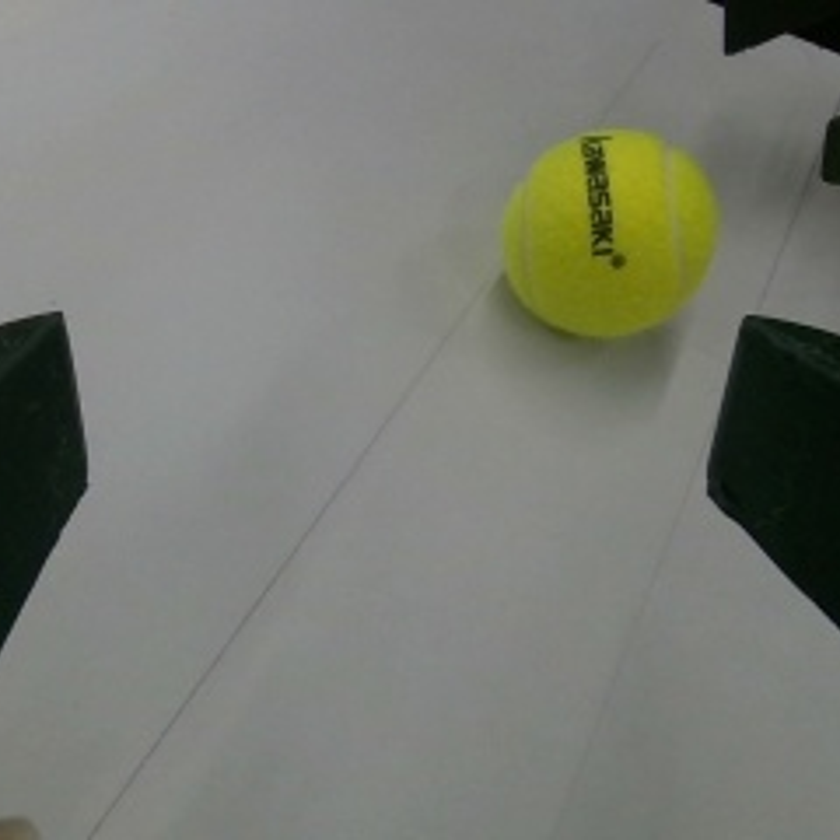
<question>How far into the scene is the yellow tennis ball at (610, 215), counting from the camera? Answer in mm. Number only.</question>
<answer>220</answer>
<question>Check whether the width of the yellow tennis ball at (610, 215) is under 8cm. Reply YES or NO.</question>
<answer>YES.</answer>
